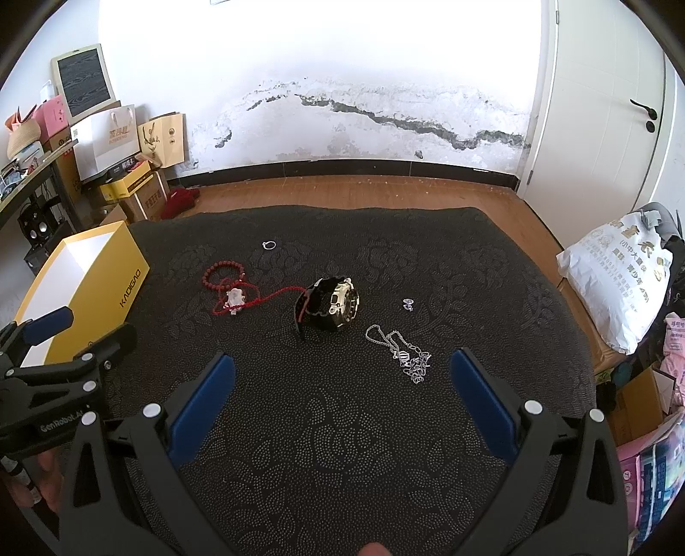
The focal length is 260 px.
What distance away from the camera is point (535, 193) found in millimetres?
1300

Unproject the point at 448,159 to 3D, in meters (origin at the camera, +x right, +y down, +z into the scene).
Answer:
(0.657, -0.773, 1.460)

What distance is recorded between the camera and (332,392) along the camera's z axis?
0.816 ft

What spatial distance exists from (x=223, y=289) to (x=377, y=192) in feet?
4.064

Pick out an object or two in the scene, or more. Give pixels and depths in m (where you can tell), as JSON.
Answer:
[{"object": "dark patterned mat", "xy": [343, 449], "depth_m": 0.208}, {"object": "white sack", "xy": [617, 282]}]

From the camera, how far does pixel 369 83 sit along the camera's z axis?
3.752 ft

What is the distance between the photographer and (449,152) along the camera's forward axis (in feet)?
4.664

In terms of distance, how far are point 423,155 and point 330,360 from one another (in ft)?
5.073

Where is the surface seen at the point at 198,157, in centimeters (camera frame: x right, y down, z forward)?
(-98.0, -82.3, 140.9)

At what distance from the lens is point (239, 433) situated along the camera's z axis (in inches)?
8.39

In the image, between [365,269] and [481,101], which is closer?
[365,269]

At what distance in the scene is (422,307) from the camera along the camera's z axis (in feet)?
1.057

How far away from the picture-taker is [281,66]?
3.447 feet

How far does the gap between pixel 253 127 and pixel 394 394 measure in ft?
5.272

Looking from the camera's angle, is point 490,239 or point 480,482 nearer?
point 480,482

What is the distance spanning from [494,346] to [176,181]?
2032 mm

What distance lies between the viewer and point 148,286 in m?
0.348
